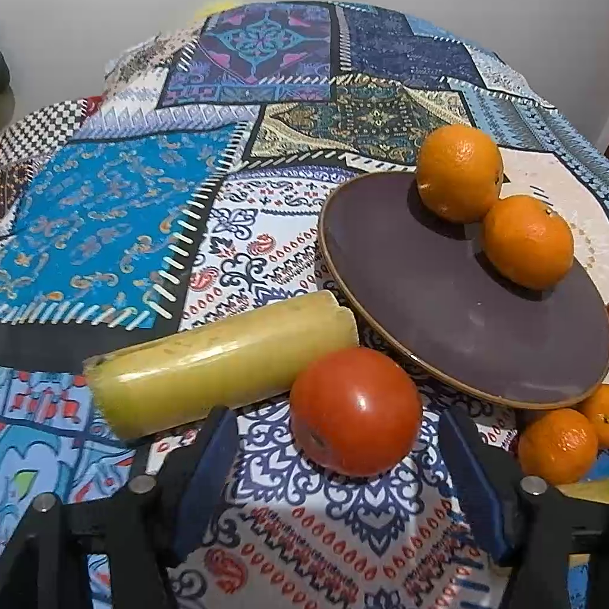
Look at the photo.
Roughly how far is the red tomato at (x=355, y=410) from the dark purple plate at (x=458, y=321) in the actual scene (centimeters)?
9.8 cm.

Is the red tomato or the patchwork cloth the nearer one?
The red tomato.

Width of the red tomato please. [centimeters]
4.5 cm.

